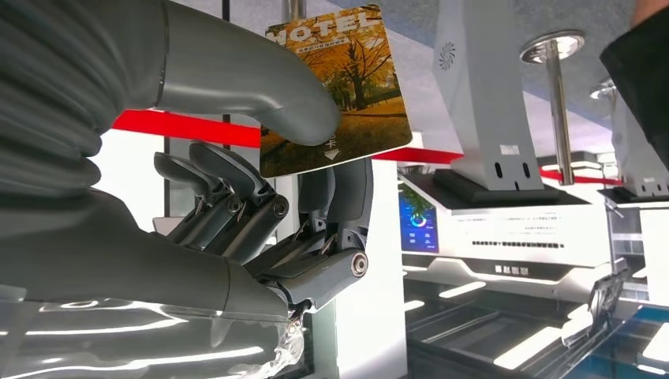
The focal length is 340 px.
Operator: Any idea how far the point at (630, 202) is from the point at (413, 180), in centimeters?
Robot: 273.8 centimeters
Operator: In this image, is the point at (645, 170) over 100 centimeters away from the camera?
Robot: yes
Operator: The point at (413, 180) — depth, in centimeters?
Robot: 114.4 centimeters
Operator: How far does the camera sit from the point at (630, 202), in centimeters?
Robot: 278.3 centimeters
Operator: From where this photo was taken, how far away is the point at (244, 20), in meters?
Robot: 1.840 meters
